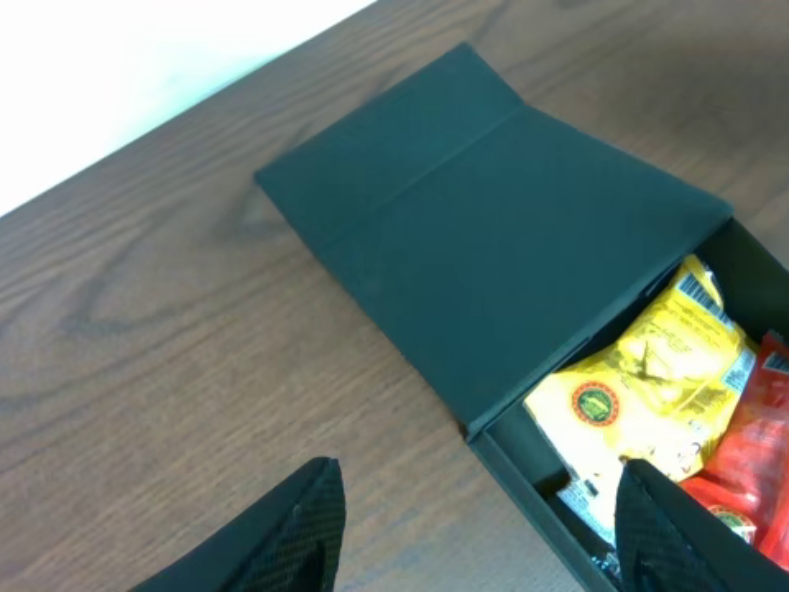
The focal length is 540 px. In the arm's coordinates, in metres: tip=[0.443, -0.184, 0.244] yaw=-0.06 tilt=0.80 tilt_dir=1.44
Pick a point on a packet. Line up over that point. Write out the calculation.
Packet: pixel (641, 402)
Spot straight below the gripper: (443, 486)
Offset right in the image ≈ 0.110 m
Offset up in the image ≈ 0.048 m
Image right, in the arm's axes = (cos(yaw), sin(yaw)) = (cos(-0.06), sin(-0.06)) = (0.998, -0.060)
Image up, in the arm's axes = (-sin(yaw), cos(yaw)) = (0.060, 0.998)
Move = offset right * image right + offset up * image up = 0.110 * (0.998, -0.060) + 0.048 * (0.060, 0.998) = (0.113, 0.041) m
New position = tip + move = (0.443, -0.184) + (0.113, 0.041) = (0.556, -0.143) m
Length of the move = sqrt(0.113^2 + 0.041^2) = 0.120 m
Already lined up (within 0.02 m)? 0.120 >= 0.02, so no
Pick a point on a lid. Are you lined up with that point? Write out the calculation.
Lid: pixel (492, 227)
Spot straight below the gripper: (443, 486)
Offset right in the image ≈ 0.024 m
Offset up in the image ≈ 0.156 m
Image right, in the arm's axes = (cos(yaw), sin(yaw)) = (cos(-0.06), sin(-0.06)) = (0.998, -0.060)
Image up, in the arm's axes = (-sin(yaw), cos(yaw)) = (0.060, 0.998)
Move = offset right * image right + offset up * image up = 0.024 * (0.998, -0.060) + 0.156 * (0.060, 0.998) = (0.033, 0.154) m
New position = tip + move = (0.443, -0.184) + (0.033, 0.154) = (0.476, -0.030) m
Length of the move = sqrt(0.033^2 + 0.154^2) = 0.157 m
Lined up (within 0.02 m)? 0.157 >= 0.02, so no
